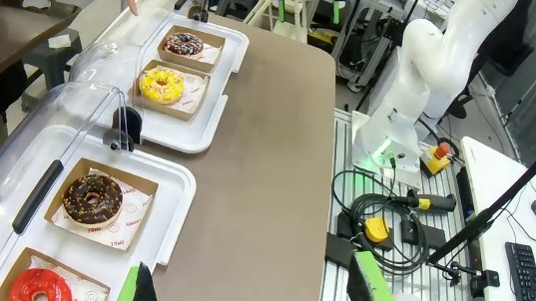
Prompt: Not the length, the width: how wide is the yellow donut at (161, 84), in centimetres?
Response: 9.5

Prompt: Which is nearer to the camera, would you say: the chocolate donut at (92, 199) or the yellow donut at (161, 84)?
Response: chocolate donut

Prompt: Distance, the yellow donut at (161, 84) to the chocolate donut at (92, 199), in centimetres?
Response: 30.6

